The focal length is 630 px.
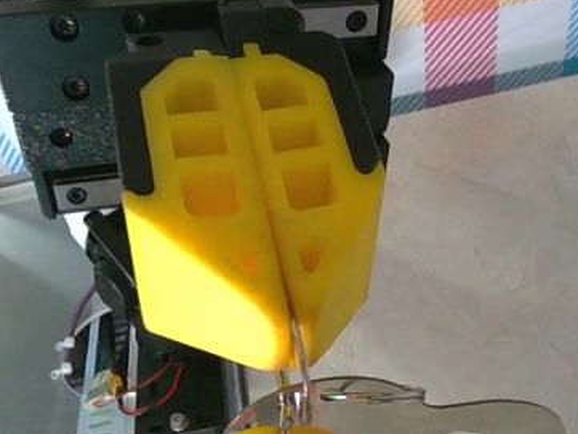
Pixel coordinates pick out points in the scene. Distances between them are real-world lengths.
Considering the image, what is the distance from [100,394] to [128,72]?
40.8cm

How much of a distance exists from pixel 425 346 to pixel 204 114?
0.400m

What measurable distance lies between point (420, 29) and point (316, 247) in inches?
26.48

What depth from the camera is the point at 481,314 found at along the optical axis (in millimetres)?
500

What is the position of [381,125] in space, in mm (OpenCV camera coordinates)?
(25, -25, 171)

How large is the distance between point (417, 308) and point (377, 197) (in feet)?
1.359

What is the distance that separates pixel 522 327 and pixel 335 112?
1.337 feet

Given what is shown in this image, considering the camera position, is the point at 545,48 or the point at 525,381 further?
the point at 545,48

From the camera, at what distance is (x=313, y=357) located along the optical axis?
0.107 meters

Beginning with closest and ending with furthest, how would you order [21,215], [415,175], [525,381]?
1. [525,381]
2. [415,175]
3. [21,215]

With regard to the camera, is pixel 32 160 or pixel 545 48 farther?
pixel 545 48

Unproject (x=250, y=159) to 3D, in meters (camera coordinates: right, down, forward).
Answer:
(-0.007, -0.011, 0.119)

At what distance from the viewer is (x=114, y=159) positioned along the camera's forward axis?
6.61 inches

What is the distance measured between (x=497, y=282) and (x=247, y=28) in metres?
0.430

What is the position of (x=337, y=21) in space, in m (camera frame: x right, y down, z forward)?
(0.013, -0.053, 0.171)

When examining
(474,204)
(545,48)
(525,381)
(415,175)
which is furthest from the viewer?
(545,48)

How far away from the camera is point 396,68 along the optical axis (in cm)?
75.7

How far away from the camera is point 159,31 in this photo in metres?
0.148

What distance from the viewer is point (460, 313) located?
50.4 centimetres

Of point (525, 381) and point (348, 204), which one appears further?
point (525, 381)

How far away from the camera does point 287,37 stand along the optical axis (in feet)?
0.464

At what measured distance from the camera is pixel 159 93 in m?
0.125

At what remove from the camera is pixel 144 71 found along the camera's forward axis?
0.424ft
